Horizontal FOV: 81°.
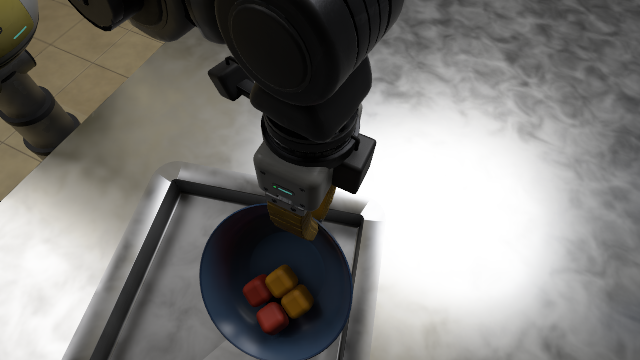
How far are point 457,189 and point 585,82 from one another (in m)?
0.46

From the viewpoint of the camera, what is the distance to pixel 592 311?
2.020 ft

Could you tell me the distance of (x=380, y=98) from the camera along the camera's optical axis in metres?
0.83

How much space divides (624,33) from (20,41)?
1382 mm

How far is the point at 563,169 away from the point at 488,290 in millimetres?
318

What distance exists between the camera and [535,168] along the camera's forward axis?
2.469 ft

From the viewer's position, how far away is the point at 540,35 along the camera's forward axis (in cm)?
95.6

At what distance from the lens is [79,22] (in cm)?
221.9

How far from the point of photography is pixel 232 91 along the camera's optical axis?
0.931ft

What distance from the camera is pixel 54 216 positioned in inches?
26.15

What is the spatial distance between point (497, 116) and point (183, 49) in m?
0.73

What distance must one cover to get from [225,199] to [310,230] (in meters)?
0.37

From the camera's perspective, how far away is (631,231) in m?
0.69

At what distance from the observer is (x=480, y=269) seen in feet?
2.11

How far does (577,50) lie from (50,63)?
239.9cm

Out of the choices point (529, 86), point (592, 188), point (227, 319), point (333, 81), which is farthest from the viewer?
point (529, 86)

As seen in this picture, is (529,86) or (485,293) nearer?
(485,293)

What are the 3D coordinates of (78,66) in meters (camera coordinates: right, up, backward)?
(-1.310, 0.616, -2.044)

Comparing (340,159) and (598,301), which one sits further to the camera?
(598,301)

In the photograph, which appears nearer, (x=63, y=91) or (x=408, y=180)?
(x=408, y=180)

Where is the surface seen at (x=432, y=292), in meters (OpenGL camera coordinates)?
(0.186, -0.186, -0.622)

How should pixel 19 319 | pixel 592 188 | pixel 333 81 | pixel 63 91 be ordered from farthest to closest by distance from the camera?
1. pixel 63 91
2. pixel 592 188
3. pixel 19 319
4. pixel 333 81

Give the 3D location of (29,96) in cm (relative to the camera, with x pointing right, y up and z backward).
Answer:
(-68.4, 19.7, -88.7)
